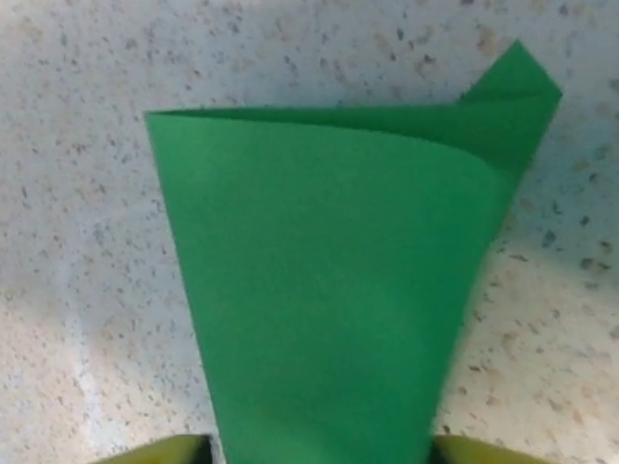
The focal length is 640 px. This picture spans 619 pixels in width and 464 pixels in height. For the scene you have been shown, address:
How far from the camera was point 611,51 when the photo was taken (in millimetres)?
103

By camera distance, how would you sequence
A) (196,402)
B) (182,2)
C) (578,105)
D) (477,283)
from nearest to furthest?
1. (578,105)
2. (477,283)
3. (182,2)
4. (196,402)

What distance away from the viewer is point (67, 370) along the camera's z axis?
29.8 cm

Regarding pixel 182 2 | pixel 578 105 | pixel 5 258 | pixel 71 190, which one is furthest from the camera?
pixel 5 258

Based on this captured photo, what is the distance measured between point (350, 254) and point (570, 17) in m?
0.062

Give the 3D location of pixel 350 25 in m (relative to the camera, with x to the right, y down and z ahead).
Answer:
(0.009, -0.045, 0.138)

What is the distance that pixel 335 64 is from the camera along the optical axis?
143mm

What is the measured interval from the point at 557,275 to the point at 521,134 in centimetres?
2.7

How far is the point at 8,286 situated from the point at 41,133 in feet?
0.354

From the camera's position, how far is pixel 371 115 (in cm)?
13.3

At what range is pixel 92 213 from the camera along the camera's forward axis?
0.242 metres

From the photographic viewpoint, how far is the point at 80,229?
252mm

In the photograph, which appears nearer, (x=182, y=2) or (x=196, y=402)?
(x=182, y=2)

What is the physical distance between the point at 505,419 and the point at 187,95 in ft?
0.394

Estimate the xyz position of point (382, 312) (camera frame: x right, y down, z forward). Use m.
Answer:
(0.016, 0.017, 0.137)

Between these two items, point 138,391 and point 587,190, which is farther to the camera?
point 138,391

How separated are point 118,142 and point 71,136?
3.5 centimetres

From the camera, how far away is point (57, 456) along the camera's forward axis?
0.337 meters

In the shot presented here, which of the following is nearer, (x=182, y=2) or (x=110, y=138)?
(x=182, y=2)

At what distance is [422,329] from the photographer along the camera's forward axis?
0.446 ft

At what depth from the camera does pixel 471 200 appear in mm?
120

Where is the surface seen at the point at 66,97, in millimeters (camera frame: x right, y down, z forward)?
(-90, -50, 234)

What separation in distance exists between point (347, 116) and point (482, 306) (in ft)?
0.161
